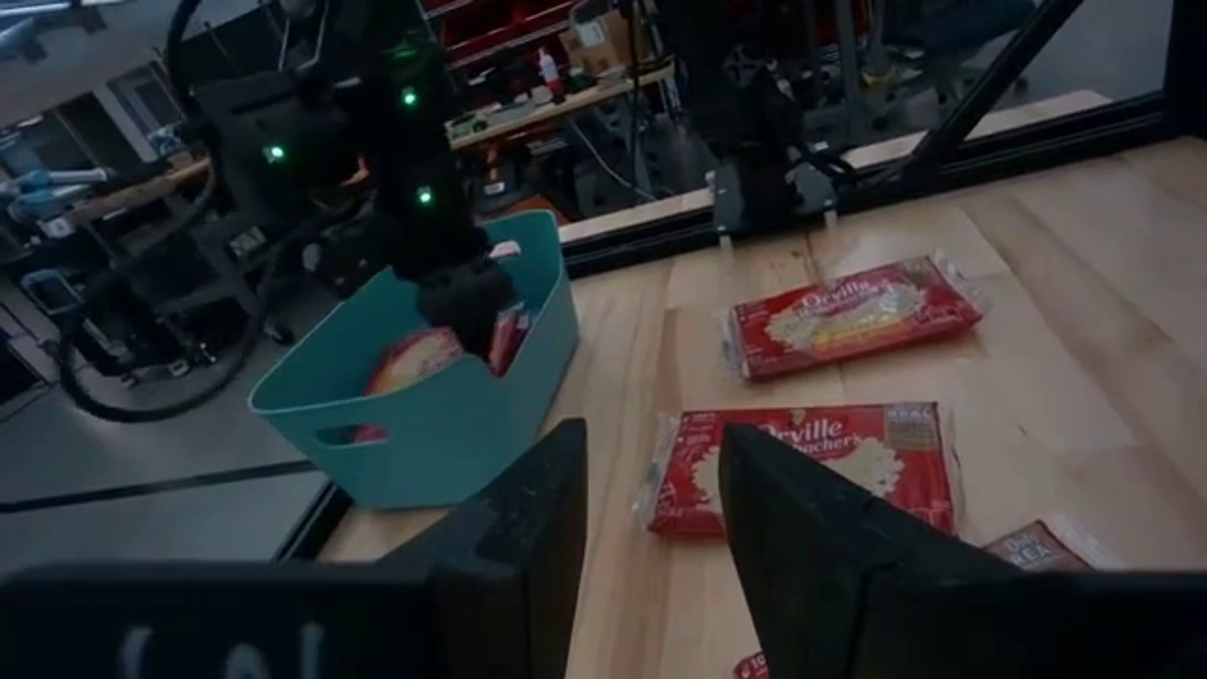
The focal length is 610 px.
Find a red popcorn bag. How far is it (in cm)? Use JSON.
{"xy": [908, 302], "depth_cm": 44.4}
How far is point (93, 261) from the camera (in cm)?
334.0
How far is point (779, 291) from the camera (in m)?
0.54
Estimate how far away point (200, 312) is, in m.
3.52
